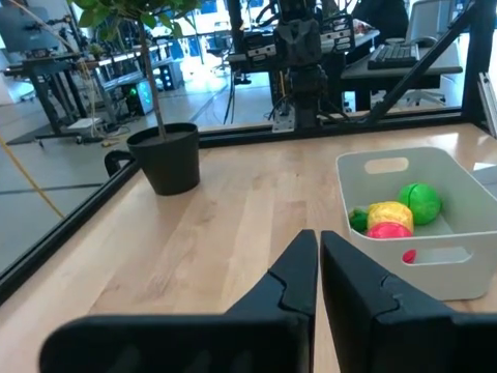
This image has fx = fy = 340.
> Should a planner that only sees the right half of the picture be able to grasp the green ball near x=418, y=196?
Yes.
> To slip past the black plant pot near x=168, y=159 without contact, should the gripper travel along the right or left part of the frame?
Right.
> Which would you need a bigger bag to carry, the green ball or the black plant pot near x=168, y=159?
The black plant pot.
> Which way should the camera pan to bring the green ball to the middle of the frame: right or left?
Right.
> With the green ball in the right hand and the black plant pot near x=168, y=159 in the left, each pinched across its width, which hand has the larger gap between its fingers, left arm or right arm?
Left arm.
